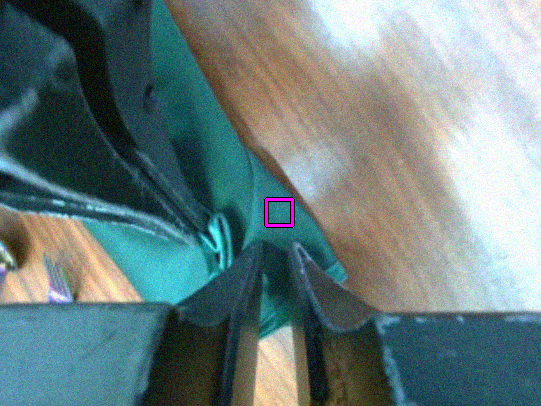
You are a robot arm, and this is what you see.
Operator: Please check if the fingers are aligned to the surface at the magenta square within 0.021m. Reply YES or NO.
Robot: YES
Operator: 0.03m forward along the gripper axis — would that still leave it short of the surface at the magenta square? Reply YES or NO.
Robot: NO
